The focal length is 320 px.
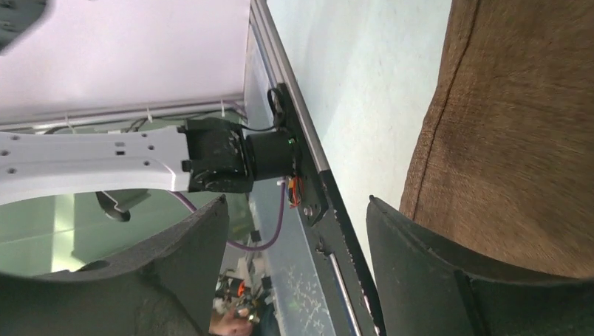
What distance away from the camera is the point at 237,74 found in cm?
70.9

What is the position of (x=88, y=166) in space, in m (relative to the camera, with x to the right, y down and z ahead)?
(-0.206, -0.001, 0.314)

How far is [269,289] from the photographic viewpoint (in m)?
0.807

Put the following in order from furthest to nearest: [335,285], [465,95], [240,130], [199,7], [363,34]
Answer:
[199,7]
[240,130]
[335,285]
[363,34]
[465,95]

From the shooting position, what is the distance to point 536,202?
0.134m

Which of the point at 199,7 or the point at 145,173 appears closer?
the point at 145,173

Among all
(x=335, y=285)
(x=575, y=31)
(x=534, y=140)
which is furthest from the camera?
(x=335, y=285)

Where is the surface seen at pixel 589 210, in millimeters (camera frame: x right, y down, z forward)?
(109, 16, 117)

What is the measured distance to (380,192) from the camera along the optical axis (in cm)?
26.6

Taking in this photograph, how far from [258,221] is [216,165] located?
1.689ft

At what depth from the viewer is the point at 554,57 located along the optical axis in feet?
0.386

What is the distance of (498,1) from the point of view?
5.19 inches

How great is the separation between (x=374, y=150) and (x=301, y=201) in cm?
18.9

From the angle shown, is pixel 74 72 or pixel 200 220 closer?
pixel 200 220

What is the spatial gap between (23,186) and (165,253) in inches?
12.11

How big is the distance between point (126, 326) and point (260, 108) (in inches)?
22.65

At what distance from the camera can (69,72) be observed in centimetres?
58.3

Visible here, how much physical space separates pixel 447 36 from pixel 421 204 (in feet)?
0.340

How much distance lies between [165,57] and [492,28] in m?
0.605

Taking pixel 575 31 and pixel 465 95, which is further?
pixel 465 95

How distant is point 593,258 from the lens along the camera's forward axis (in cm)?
11.8

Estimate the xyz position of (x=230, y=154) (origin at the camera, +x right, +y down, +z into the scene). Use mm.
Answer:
(-77, -16, 373)

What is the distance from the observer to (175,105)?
2.385ft
